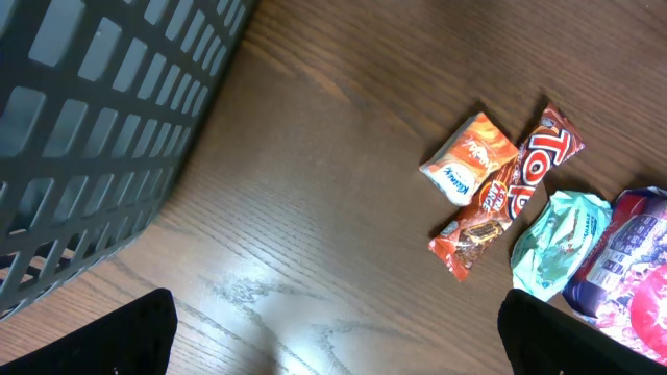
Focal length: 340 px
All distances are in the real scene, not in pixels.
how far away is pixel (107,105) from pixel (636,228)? 39.6 centimetres
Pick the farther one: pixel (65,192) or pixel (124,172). pixel (124,172)
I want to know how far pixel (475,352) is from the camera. 34.1 centimetres
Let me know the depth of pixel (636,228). 28.7 centimetres
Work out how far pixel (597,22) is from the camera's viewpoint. 32.4 centimetres
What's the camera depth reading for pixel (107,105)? 16.2 centimetres
